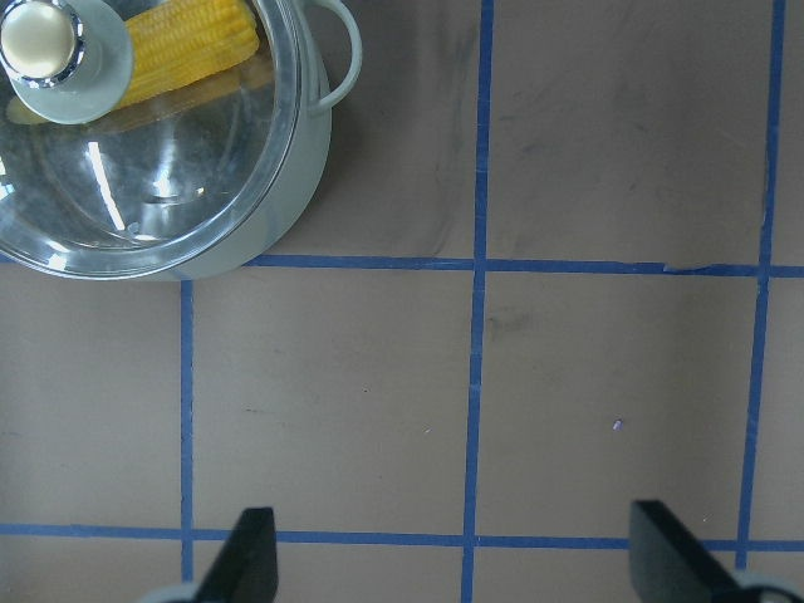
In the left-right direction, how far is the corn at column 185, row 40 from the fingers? left 15.5 centimeters
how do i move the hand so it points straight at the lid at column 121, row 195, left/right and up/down left 21.6 centimeters, up 11.0 centimeters
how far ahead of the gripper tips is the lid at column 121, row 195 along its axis 26.7 centimeters
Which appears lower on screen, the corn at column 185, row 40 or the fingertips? the fingertips
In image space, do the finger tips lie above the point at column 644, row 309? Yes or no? no
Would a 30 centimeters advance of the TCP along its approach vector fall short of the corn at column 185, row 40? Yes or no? no
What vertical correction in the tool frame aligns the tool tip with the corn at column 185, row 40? up 20.7 centimeters
